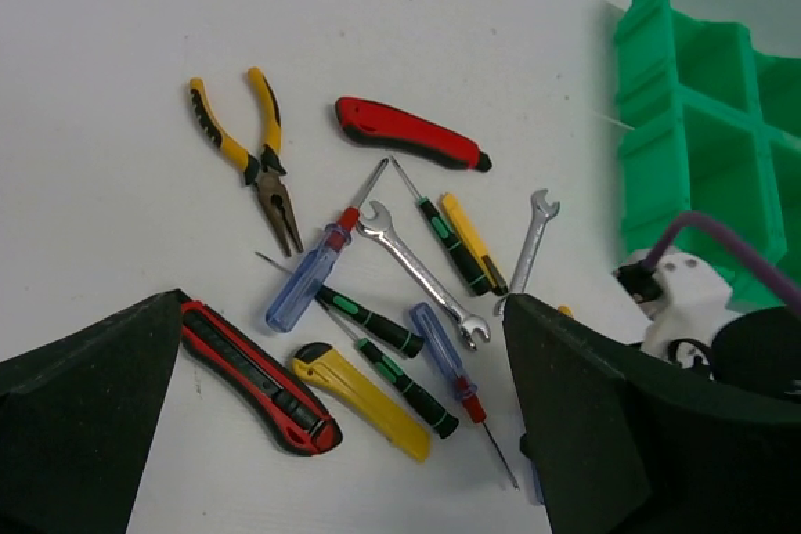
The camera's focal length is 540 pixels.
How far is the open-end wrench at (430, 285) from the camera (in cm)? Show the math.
True span ~ 13.2 cm
Opposite edges: (369, 216), (473, 334)
Apparent span = sqrt((473 - 369)**2 + (334 - 216)**2) = 157 px
Distance from the camera = focal length * true span / apparent span = 540 * 13.2 / 157 = 45.4 cm
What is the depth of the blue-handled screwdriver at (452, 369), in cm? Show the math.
True span ~ 16.6 cm
Opposite edges: (416, 306), (518, 485)
Apparent span = sqrt((518 - 416)**2 + (485 - 306)**2) = 206 px
Distance from the camera = focal length * true span / apparent span = 540 * 16.6 / 206 = 43.5 cm
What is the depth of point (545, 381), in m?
0.118
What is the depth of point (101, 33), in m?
0.421
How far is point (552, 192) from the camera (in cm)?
53.6
